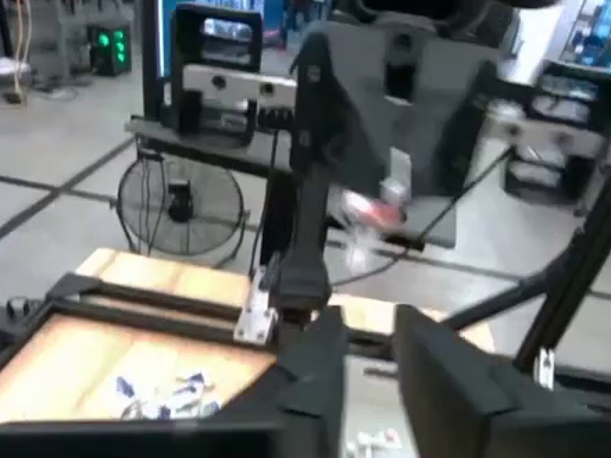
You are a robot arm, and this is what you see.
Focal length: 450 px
1. Camera-to-point (x=388, y=422) range?
[a] 1971 mm
[b] 600 mm
[c] 1087 mm
b
2. Okay, point (x=377, y=160) versus point (x=38, y=265): which one's closer to the camera?
[a] point (x=38, y=265)
[b] point (x=377, y=160)
b
3. I want to know how far point (x=327, y=56) is from the camera.
[a] 100 mm
[b] 186 mm
[c] 29 mm
[d] 54 mm
b
4. How far does the camera sit from point (x=338, y=349)?
[a] 80 mm
[b] 46 mm
a
5. Let me know the depth of point (x=400, y=419).
[a] 1766 mm
[b] 1034 mm
[c] 606 mm
[d] 355 mm
c
6. Guess how far point (x=408, y=36) is from the lens.
[a] 194 mm
[b] 285 mm
a
